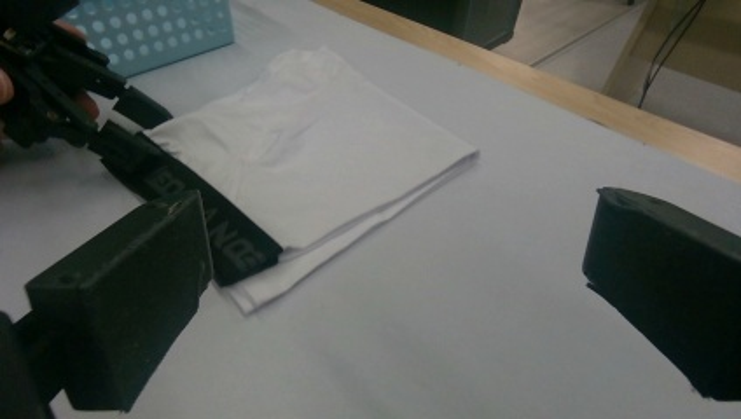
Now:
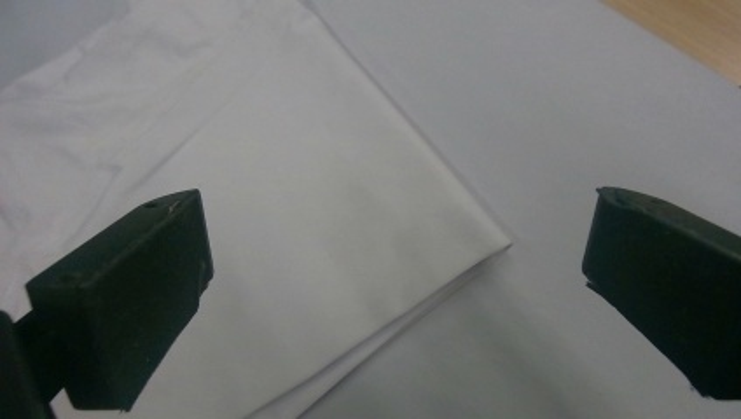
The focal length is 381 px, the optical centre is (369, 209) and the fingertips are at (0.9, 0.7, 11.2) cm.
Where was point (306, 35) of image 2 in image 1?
[366, 87]
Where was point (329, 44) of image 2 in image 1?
[379, 90]
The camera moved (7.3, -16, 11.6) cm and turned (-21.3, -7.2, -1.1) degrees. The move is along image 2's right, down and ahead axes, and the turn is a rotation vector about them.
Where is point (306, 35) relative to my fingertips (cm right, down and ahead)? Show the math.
Match in image 1: (366, 87)
Lens distortion: small
Without the rotation = (366, 87) rotated by (21.3, 7.2, 1.1) degrees = (424, -102)
Shift in y = -102 - 35 = -137 px
Pixels from centre = -102 - 209 = -311 px
Depth = (focal length · move down - pixels from centre · move ahead) / shift = (381 · (-16) - (-311) · 11.6) / (-137) = (-6096 - (-3607.6)) / (-137) = -2488.4 / (-137) = 18.2 cm
Right of the camera = (x - centre x) · depth / focal length = (306 - 369) · 18.2 / 381 = -3.0 cm
Down from the camera = (y - centre y) · depth / focal length = (35 - 209) · 18.2 / 381 = -8.3 cm
From the fingertips = (right, down, depth) - fingertips = (-3.0, -8.3, 18.2) - (0.9, 0.7, 11.2) = (-3.9, -9.0, 7.0) cm
Would the fingertips close on that exact spot? no
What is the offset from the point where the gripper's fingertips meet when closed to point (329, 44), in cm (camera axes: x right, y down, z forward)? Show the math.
Match in image 1: (379, 90)
Lens distortion: small
Without the rotation = (379, 90) rotated by (21.3, 7.2, 1.1) degrees = (440, -98)
Shift in y = -98 - 44 = -142 px
Pixels from centre = -98 - 209 = -307 px
Depth = (focal length · move down - pixels from centre · move ahead) / shift = (381 · (-16) - (-307) · 11.6) / (-142) = (-6096 - (-3561.2)) / (-142) = -2534.8 / (-142) = 17.9 cm
Right of the camera = (x - centre x) · depth / focal length = (329 - 369) · 17.9 / 381 = -1.9 cm
Down from the camera = (y - centre y) · depth / focal length = (44 - 209) · 17.9 / 381 = -7.8 cm
From the fingertips = (right, down, depth) - fingertips = (-1.9, -7.8, 17.9) - (0.9, 0.7, 11.2) = (-2.8, -8.5, 6.7) cm
Would the fingertips close on that exact spot? no
